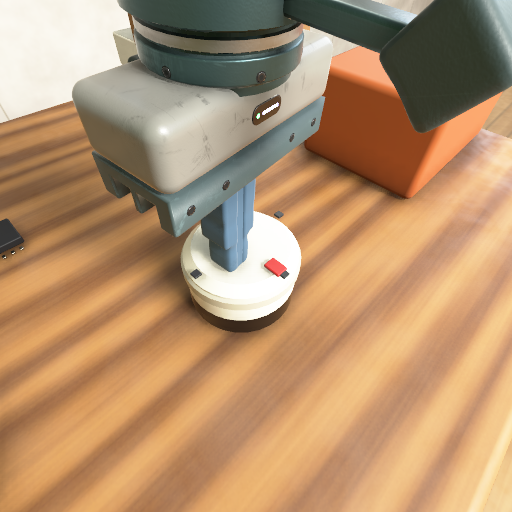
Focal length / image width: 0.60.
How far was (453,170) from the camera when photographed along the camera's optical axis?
417mm

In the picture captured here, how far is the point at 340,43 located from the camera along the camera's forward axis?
2.37 meters

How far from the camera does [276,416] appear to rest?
0.22 m

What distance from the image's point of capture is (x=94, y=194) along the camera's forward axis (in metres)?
0.37

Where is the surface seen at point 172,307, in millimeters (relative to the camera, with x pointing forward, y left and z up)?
(276, 72, -45)

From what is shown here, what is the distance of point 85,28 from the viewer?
1198mm

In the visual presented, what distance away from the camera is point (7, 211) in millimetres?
351

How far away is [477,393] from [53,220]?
0.42 m

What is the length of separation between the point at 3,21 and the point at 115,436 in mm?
1402

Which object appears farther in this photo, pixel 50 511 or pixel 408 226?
pixel 408 226

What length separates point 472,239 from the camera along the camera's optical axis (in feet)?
1.10

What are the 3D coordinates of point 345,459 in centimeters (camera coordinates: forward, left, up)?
(20.6, -5.8, -13.1)

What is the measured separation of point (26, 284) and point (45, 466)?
0.16 metres

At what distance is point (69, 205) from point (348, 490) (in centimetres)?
37.1

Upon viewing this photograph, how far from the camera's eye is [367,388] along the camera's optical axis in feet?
0.77

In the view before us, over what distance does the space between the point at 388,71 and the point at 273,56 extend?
0.04 meters

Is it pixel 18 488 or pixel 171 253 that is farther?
pixel 171 253

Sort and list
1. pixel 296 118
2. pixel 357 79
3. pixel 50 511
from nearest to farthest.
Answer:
1. pixel 296 118
2. pixel 50 511
3. pixel 357 79

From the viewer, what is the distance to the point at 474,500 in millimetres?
194

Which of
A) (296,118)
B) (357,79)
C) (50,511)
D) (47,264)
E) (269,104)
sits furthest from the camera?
(357,79)

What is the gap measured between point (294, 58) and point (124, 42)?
0.54 metres

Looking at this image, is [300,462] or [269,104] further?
[300,462]

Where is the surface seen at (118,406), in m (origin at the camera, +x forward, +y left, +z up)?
(0.224, 0.096, -0.106)
